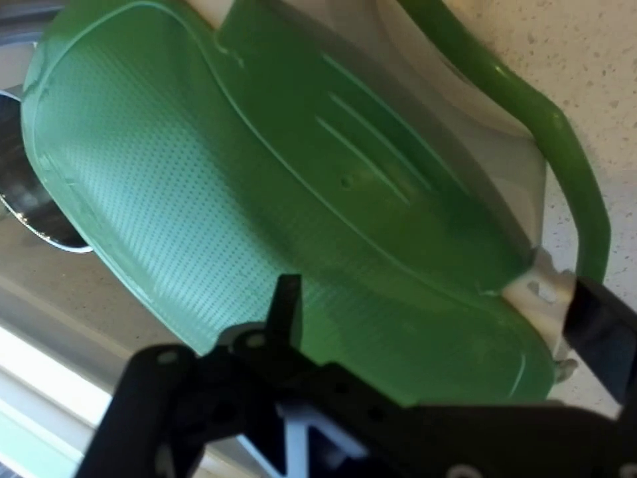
Answer this for the image: the surface at (448, 451) closer to the camera than the surface at (548, 353)? True or false? -> True.
Answer this for the image: the surface at (488, 313) closer to the camera than the surface at (21, 35)? True or false? -> True.
Answer this for the image: the surface at (546, 344) closer to the camera than the surface at (621, 455)? True or false? -> False.
